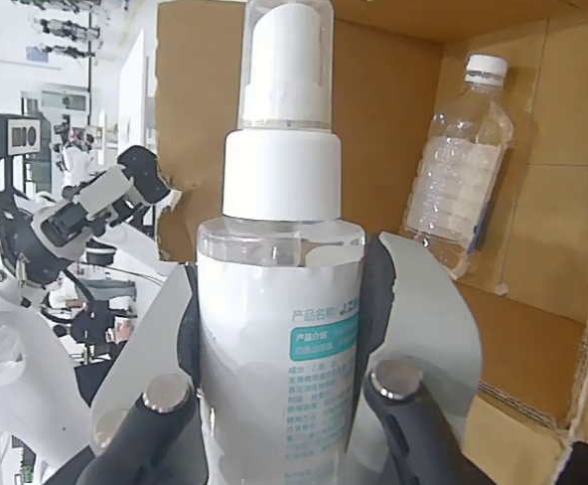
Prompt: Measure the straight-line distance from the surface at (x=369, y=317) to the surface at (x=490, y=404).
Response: 141 mm

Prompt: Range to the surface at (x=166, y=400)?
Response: 80 mm

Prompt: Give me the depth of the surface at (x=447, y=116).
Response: 418 mm

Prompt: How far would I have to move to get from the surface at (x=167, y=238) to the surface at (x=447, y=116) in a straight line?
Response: 266 mm

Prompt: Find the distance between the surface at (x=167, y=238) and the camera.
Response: 424 mm

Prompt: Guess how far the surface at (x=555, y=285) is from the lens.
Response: 353 mm

